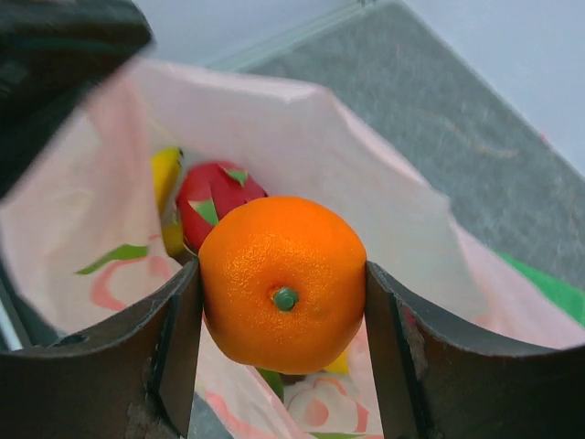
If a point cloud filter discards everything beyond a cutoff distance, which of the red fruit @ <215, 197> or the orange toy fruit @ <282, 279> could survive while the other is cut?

The orange toy fruit.

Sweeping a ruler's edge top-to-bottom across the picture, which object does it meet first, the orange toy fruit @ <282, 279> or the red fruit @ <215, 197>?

The red fruit.

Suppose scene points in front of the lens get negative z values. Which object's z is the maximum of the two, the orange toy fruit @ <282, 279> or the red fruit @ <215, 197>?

The orange toy fruit.

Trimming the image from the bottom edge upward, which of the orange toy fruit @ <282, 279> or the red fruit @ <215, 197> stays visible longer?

The red fruit.

